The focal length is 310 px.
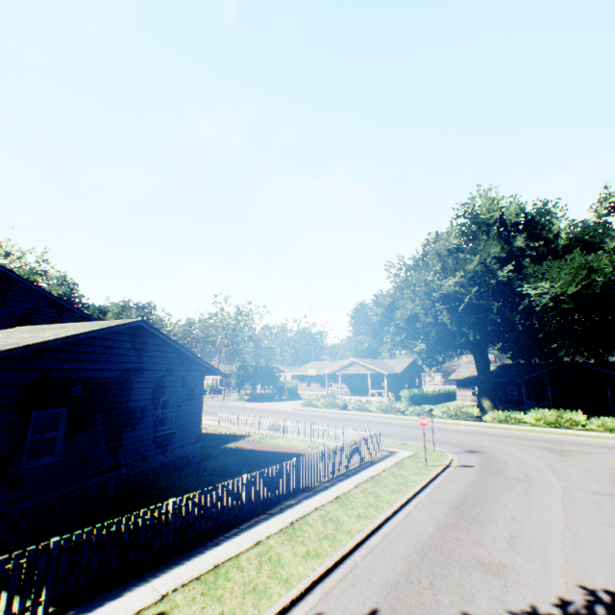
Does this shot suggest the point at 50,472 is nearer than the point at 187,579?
No

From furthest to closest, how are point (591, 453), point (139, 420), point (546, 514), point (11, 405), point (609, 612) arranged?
point (591, 453), point (139, 420), point (546, 514), point (11, 405), point (609, 612)

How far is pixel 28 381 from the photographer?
29.4ft

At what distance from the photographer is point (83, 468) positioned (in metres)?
10.3

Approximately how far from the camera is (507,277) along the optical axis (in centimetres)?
3148

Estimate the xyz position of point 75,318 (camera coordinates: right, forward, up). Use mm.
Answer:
(-15212, 20156, -724)

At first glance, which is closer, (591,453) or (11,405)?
(11,405)

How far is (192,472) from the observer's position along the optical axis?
1437 centimetres

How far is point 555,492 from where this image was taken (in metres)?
12.0

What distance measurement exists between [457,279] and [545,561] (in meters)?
25.2

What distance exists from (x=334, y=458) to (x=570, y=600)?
8761 mm

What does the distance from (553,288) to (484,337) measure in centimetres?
677

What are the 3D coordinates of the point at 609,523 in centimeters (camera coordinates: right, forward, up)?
(935, 952, -668)

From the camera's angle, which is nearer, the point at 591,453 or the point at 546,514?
the point at 546,514

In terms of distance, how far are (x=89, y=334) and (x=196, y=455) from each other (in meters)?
8.78

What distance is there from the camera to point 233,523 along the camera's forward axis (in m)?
9.56

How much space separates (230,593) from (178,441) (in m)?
9.29

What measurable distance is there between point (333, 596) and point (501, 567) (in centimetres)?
419

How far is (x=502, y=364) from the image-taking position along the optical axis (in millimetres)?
47625

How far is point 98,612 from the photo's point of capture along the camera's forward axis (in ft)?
19.3

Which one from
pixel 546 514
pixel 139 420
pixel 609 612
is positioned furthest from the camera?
pixel 139 420

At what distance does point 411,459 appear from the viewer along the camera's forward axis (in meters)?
16.1

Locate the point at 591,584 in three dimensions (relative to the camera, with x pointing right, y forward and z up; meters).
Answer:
(6.25, 6.77, -6.10)
